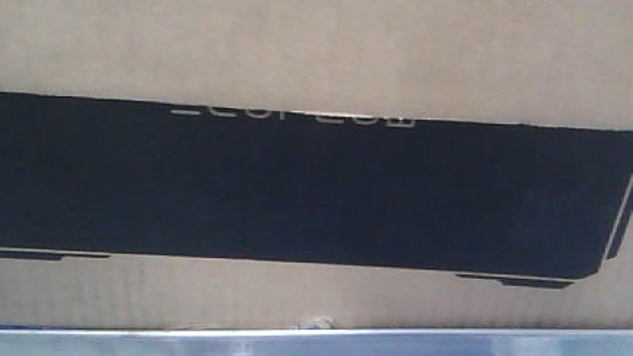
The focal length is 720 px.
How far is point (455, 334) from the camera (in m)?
0.294
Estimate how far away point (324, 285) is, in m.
0.285
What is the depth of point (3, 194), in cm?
26.2
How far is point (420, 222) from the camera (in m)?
0.269
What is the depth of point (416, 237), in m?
0.273
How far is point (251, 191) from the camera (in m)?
0.261
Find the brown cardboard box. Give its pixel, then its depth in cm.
(98, 102), 24.2 cm
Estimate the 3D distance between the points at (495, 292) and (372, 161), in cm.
8.0
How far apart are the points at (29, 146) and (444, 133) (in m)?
0.145
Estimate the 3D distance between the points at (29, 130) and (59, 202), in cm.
3.1
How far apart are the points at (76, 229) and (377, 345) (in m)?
0.128
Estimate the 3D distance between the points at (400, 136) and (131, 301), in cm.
13.0
